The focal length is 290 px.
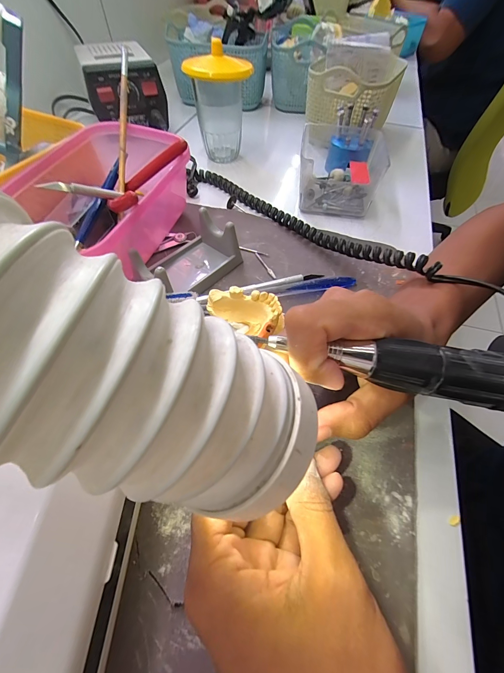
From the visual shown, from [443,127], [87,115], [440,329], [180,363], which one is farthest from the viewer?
[443,127]

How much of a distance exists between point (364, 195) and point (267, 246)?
0.495ft

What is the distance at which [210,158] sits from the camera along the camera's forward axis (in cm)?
44.4

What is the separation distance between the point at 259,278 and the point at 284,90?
44.8 centimetres

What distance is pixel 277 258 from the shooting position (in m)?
0.311

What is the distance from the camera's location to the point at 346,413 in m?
0.144

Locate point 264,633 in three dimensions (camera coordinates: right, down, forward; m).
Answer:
(0.005, 0.102, 0.090)

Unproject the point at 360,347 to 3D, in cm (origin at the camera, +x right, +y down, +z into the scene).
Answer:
(5.5, 0.7, 14.3)

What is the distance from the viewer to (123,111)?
319 mm

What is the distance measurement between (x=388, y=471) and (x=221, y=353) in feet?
0.551

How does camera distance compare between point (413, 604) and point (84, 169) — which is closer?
point (413, 604)

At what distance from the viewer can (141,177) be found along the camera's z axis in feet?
1.028

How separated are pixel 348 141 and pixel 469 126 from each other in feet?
3.393

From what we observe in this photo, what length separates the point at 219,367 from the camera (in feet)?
0.242

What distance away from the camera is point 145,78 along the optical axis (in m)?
0.436

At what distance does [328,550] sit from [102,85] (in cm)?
57.3

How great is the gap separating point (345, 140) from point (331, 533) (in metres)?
0.443

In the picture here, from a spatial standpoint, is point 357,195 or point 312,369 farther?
point 357,195

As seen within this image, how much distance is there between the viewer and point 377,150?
357 millimetres

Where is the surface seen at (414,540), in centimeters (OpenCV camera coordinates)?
(9.7, 12.2, 15.7)

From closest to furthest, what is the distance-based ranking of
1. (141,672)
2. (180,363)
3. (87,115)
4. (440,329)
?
(180,363)
(141,672)
(440,329)
(87,115)

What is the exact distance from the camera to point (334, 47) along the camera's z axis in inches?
15.67

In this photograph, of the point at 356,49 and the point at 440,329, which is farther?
the point at 356,49
